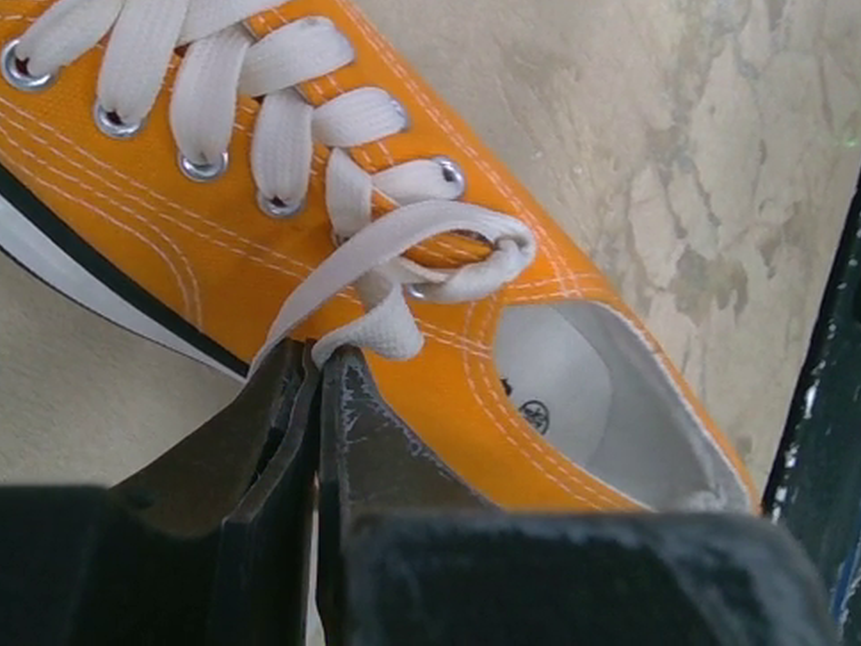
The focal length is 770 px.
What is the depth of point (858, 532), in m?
0.34
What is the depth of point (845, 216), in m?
0.34
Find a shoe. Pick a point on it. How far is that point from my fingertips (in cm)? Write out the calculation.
Where the fingertips would meet: at (322, 356), depth ≈ 14.8 cm
Shoe: at (107, 66), depth ≈ 13.2 cm
Ahead = object depth − fingertip depth = 13.2 − 14.8 = -1.6 cm
Right of the fingertips ≈ -3.6 cm
Down from the fingertips ≈ -5.2 cm
Distance = √(ahead² + right² + down²) = √((-1.6)² + (-3.6)² + (-5.2)²) = 6.5 cm
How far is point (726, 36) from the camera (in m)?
0.30
